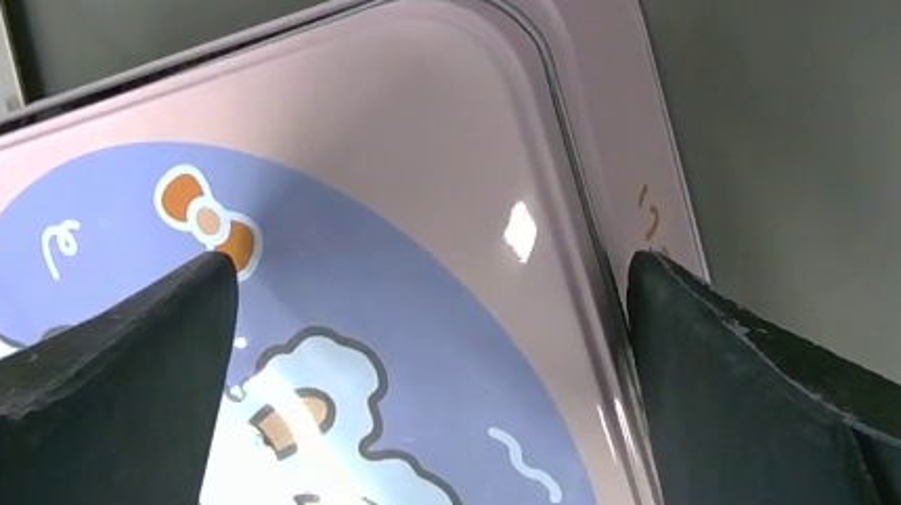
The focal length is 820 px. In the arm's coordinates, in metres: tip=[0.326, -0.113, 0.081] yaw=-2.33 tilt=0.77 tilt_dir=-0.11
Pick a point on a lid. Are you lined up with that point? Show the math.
Lid: pixel (447, 491)
Where the gripper would land if lowered straight down: (429, 269)
Gap right in the image ≈ 0.008 m
Gap up in the image ≈ -0.041 m
Image right, in the arm's axes = (cos(yaw), sin(yaw)) = (cos(-2.33), sin(-2.33)) = (-0.688, -0.725)
Image up, in the arm's axes = (-sin(yaw), cos(yaw)) = (0.725, -0.688)
Move = gap right · image right + gap up · image up = 0.008 · (-0.688, -0.725) + (-0.041) · (0.725, -0.688) = (-0.035, 0.022) m
New position = tip + move = (0.326, -0.113) + (-0.035, 0.022) = (0.291, -0.091) m
Distance to move = √((-0.035)² + 0.022²) = 0.041 m
Lined up (within 0.02 m)? 0.041 ≥ 0.02, so no
